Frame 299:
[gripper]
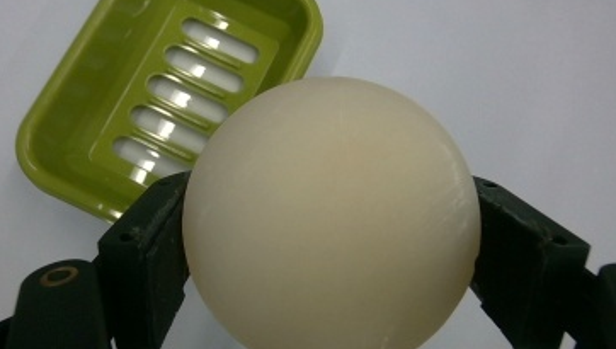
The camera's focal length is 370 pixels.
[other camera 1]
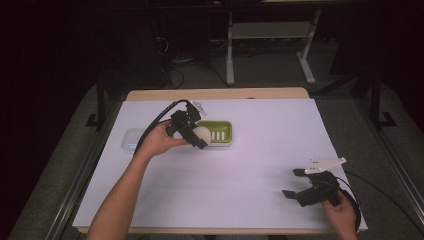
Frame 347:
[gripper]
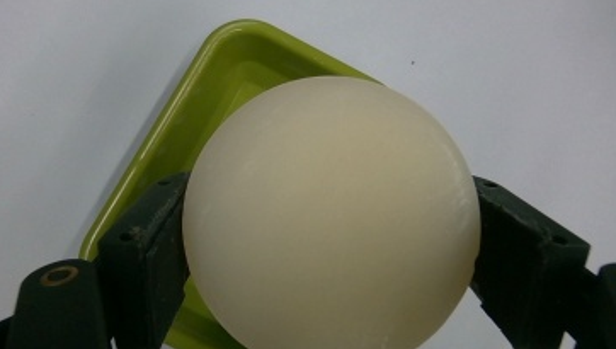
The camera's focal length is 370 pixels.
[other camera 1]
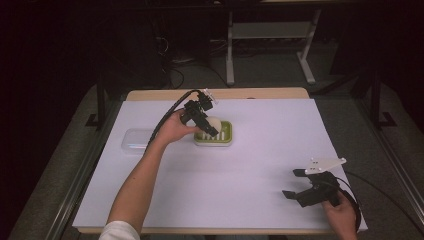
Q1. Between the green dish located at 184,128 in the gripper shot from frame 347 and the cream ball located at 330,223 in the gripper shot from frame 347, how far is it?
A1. 4.0 inches

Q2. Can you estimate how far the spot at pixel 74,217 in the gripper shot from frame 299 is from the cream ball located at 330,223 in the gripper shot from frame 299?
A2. 6.0 inches

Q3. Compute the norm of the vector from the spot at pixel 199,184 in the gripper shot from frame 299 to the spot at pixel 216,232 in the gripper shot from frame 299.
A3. 0.4 inches

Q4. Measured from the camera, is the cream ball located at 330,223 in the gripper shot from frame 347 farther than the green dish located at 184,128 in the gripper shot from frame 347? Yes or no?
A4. No

